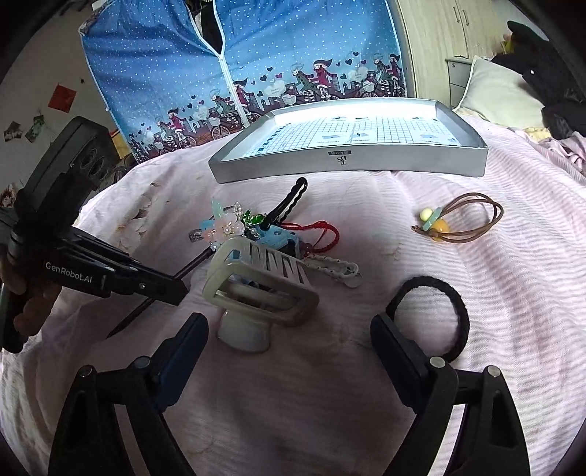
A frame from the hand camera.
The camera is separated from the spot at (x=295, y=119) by 41.3 centimetres.
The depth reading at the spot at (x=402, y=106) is 31.7 centimetres.
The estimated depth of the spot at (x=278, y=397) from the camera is 9.9 centimetres.
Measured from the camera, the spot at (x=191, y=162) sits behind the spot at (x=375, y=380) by 32.4 centimetres.
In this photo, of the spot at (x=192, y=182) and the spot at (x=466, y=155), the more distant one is the spot at (x=192, y=182).
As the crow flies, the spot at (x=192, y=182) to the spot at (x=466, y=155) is 37.8 centimetres.
